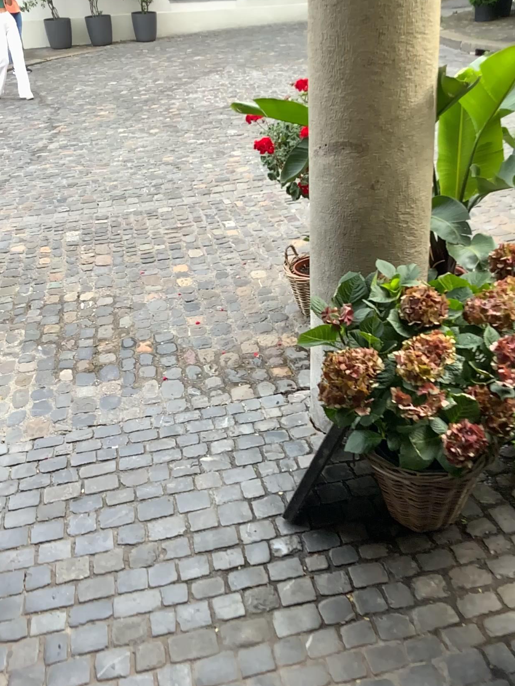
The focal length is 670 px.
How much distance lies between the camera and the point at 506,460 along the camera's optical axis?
1.93 metres

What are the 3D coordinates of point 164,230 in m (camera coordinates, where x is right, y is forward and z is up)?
(-0.63, 4.51, 0.75)

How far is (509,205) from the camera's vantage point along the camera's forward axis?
397 cm

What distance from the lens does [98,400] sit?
2.77 metres

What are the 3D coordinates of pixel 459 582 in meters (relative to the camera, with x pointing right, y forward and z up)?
(0.55, 1.79, -0.65)

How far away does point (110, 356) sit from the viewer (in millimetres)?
3082

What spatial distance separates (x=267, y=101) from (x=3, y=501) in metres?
1.65

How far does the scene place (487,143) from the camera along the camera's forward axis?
98.4 inches

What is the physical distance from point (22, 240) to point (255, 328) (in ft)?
7.10

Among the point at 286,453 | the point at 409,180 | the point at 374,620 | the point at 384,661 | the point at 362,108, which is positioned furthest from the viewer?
the point at 286,453

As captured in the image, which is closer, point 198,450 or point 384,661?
point 384,661

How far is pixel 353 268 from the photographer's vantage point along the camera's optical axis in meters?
2.06

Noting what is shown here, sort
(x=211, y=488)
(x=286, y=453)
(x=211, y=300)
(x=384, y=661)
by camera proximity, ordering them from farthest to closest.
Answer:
(x=211, y=300) > (x=286, y=453) > (x=211, y=488) > (x=384, y=661)

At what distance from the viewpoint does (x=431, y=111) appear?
194 cm

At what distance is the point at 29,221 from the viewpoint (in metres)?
4.89

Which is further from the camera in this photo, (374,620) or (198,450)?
(198,450)

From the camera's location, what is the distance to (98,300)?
364 centimetres

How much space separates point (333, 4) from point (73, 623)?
1.76 metres

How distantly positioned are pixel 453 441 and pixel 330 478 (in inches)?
28.1

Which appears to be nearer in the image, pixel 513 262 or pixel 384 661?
pixel 384 661

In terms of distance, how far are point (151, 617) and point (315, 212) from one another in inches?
49.8

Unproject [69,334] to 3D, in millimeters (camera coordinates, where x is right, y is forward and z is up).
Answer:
(-922, 3308, 41)

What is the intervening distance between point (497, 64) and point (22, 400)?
2173 mm
